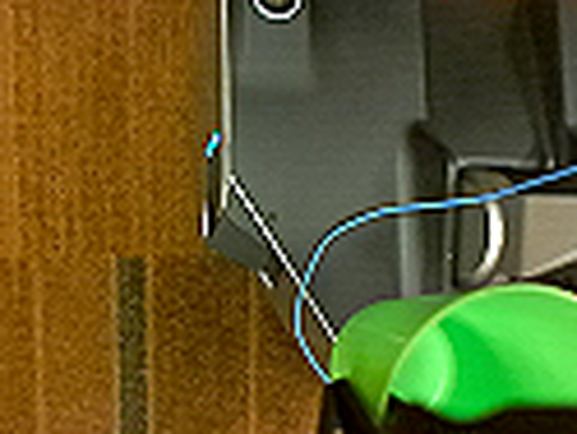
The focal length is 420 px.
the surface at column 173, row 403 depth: 698 millimeters
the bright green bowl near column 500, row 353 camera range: 172 millimeters
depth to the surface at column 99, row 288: 659 millimeters
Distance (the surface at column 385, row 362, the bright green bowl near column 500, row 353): 65 millimeters
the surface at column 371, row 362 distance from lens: 146 millimeters
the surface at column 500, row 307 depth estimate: 158 millimeters
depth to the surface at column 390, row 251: 426 millimeters
